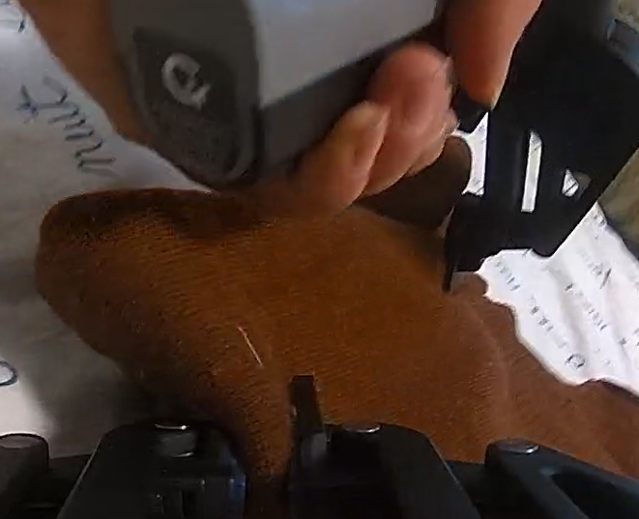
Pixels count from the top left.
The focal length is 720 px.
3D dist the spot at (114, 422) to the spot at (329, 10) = 91 mm
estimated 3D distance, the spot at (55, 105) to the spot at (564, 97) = 152 mm
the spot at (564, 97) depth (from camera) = 203 mm
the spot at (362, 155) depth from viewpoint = 130 mm
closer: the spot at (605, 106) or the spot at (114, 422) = The spot at (114, 422)
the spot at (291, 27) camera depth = 103 mm
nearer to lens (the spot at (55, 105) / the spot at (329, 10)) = The spot at (329, 10)
